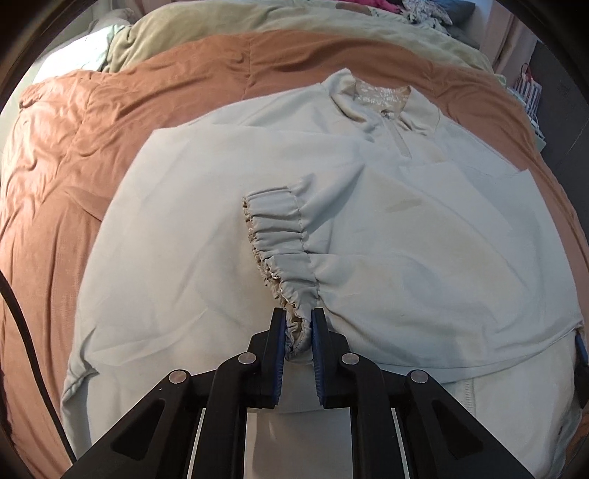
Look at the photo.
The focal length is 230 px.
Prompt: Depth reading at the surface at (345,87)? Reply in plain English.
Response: Depth: 0.251 meters.

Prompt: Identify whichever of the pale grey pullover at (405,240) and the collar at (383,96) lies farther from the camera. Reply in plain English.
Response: Farther: the collar

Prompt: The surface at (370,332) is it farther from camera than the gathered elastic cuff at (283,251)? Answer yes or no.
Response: No

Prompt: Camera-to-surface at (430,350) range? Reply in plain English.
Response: About 0.111 meters from the camera.

